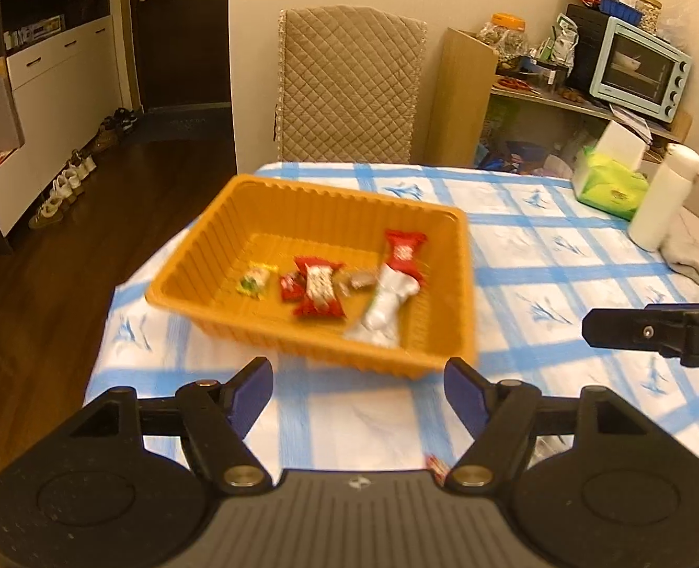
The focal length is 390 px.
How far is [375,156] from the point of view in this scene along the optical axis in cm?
120.3

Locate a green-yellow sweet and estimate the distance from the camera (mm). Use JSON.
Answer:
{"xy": [255, 281], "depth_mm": 389}

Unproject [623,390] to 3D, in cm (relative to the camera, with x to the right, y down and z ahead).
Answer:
(29.1, 11.7, 32.9)

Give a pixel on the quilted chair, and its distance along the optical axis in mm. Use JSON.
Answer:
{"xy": [351, 85], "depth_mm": 1047}

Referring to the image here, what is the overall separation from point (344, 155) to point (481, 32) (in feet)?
2.029

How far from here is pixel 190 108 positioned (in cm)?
267.0

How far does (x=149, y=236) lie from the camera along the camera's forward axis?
159.1cm

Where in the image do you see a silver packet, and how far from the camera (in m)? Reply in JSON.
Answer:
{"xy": [387, 307], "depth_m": 0.361}

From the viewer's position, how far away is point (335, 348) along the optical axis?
0.280 meters

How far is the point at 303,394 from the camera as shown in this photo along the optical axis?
1.051 feet

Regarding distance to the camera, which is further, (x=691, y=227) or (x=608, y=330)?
(x=691, y=227)

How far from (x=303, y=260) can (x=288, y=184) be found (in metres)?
0.102

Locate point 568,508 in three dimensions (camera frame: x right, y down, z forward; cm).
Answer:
(3.4, 3.6, 4.7)

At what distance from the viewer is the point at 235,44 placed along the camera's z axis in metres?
1.094

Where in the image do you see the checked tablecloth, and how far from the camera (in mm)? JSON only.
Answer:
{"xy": [552, 273], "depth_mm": 454}

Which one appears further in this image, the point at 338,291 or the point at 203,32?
the point at 203,32

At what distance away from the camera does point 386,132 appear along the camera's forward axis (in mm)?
1150

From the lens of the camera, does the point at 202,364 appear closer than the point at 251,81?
Yes

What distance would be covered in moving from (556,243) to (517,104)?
41.94 inches

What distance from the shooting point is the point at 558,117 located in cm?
131.8

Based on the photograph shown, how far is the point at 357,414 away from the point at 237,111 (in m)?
1.278
